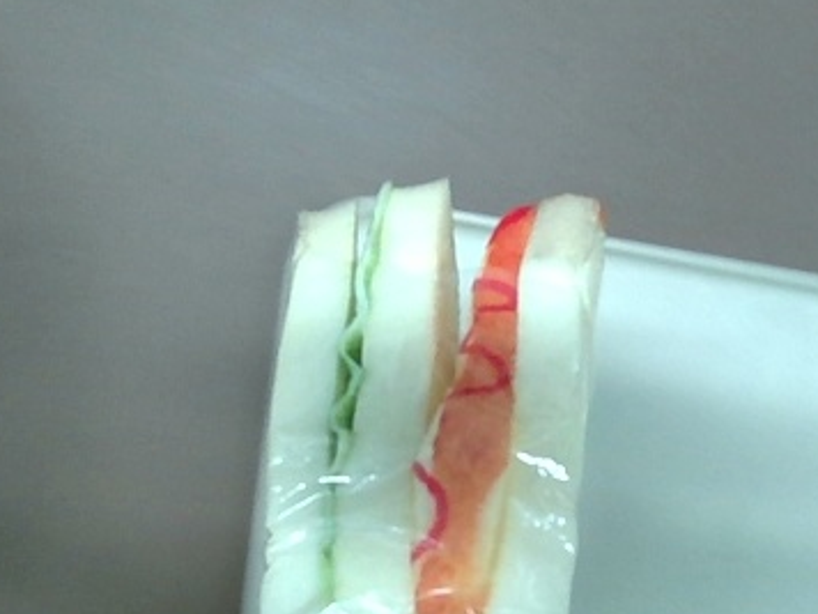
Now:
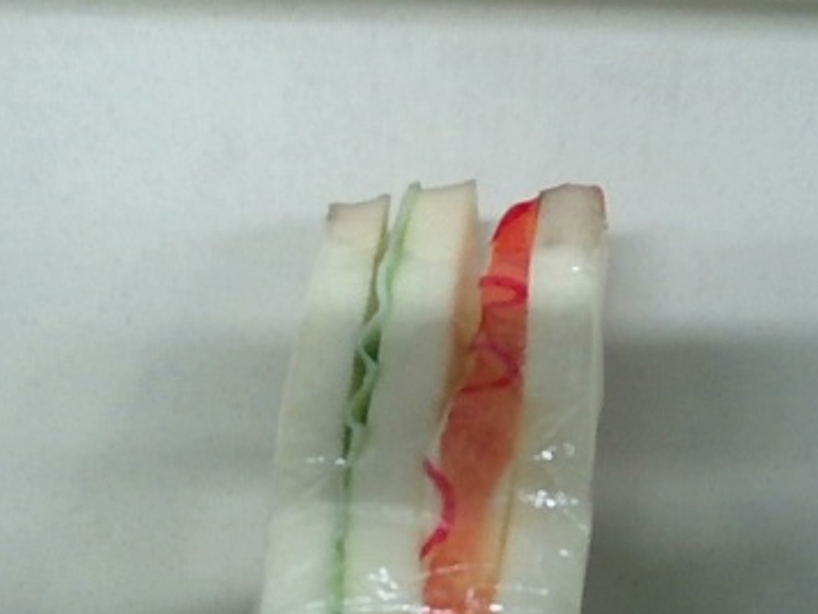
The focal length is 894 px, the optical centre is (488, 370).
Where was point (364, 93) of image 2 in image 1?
[703, 318]
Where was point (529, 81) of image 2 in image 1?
[790, 325]
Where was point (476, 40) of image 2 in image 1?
[767, 300]
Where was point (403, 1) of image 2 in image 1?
[733, 274]
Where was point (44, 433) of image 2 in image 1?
hidden
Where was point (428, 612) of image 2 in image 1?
moved
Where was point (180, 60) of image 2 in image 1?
[613, 288]
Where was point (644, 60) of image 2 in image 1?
out of view
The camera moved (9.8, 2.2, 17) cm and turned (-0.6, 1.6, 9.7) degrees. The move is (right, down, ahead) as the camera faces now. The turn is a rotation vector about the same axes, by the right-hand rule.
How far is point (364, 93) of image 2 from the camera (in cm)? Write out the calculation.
Match in image 1: (703, 318)
Lens distortion: small
Corrected for the turn = (703, 318) rotated by (0.6, -1.6, -9.7) degrees = (665, 276)
Disparity in x = 665 - 364 = 301 px
Pixels from centre = 665 - 488 = 177 px
Depth = (focal length * move right - pixels from centre * move ahead) / disparity = (894 * 9.8 - 177 * 17) / 301 = (8761.2 - 3009) / 301 = 5752.2 / 301 = 19.1 cm
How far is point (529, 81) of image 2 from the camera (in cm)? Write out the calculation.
Match in image 1: (790, 325)
Lens distortion: small
Corrected for the turn = (790, 325) rotated by (0.6, -1.6, -9.7) degrees = (750, 268)
Disparity in x = 750 - 529 = 221 px
Pixels from centre = 750 - 488 = 262 px
Depth = (focal length * move right - pixels from centre * move ahead) / disparity = (894 * 9.8 - 262 * 17) / 221 = (8761.2 - 4454) / 221 = 4307.2 / 221 = 19.5 cm
